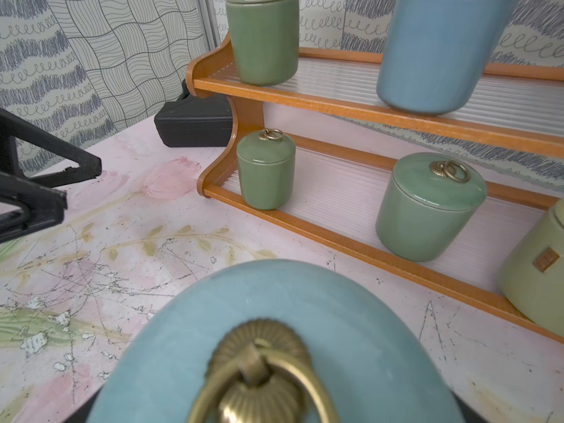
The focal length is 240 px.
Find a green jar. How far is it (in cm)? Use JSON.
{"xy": [263, 22], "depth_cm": 22.5}
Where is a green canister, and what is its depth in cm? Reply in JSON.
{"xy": [437, 191], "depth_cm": 21.4}
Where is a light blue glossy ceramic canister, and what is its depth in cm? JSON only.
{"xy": [442, 34], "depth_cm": 16.0}
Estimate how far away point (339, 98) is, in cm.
24.2
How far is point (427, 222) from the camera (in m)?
0.224
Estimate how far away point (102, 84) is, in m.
0.530
